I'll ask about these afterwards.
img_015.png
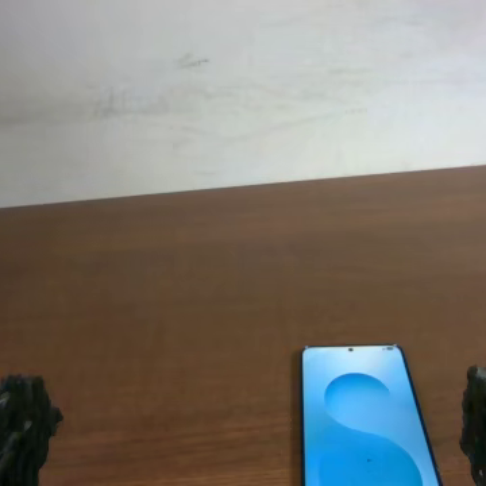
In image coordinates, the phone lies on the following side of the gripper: right.
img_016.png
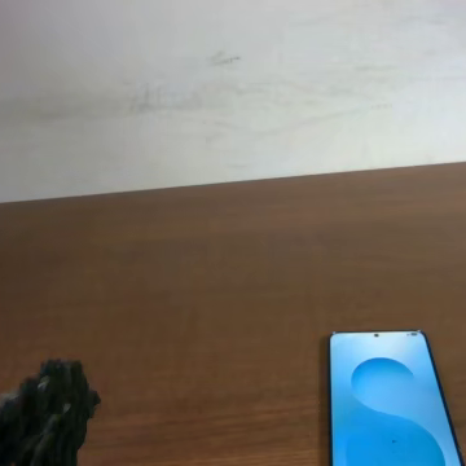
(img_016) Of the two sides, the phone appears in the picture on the right.
